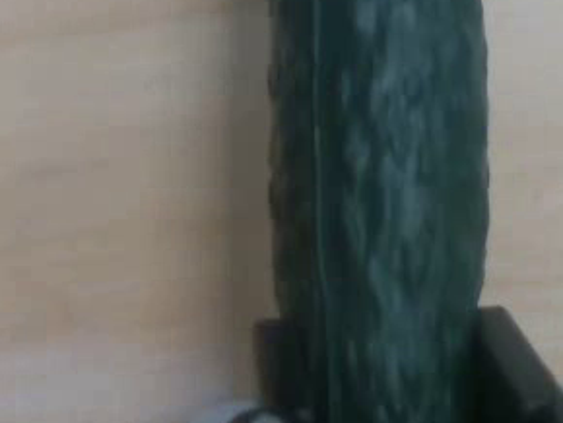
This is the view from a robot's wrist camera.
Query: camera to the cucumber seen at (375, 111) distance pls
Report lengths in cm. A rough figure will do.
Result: 17 cm
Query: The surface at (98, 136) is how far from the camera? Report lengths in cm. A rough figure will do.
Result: 26 cm
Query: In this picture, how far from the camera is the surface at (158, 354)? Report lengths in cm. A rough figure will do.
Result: 25 cm
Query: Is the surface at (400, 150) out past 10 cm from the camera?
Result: yes
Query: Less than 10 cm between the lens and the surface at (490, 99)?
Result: no
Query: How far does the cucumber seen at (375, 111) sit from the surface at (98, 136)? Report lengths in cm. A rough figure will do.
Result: 11 cm
